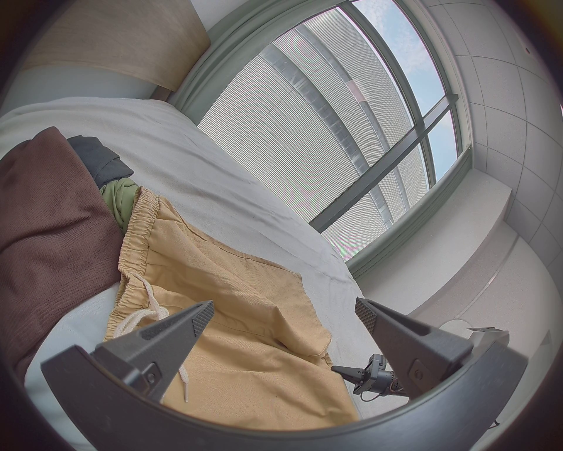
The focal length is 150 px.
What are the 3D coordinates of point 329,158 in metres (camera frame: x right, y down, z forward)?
(0.404, -0.566, 1.173)

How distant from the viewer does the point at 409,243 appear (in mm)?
1614

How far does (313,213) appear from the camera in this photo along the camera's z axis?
4.858 ft

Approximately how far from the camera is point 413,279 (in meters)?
1.414

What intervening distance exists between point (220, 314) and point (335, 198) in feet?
4.716

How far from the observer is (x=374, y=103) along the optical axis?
0.899 m

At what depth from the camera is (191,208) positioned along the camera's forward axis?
31.1 centimetres

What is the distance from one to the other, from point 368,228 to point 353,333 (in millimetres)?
1373

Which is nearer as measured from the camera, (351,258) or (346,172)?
(346,172)

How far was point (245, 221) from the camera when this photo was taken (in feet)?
1.553

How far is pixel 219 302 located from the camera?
0.173m

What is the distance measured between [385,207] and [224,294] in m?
1.795

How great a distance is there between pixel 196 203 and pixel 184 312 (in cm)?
33.0

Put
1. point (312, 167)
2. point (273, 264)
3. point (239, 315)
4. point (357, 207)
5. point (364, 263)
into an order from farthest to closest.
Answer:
point (364, 263) → point (357, 207) → point (312, 167) → point (273, 264) → point (239, 315)

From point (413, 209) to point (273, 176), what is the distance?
167.3 centimetres

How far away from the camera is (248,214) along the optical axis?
52.4 centimetres

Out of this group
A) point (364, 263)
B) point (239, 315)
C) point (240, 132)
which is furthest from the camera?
point (364, 263)

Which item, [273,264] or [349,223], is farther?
[349,223]

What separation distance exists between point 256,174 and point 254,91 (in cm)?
60.3

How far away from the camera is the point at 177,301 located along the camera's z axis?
5.42 inches

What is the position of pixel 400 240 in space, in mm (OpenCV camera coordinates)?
(1521, 178, 1631)

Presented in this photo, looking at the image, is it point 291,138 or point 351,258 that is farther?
point 351,258

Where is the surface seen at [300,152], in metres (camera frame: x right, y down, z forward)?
(0.151, -0.577, 1.107)
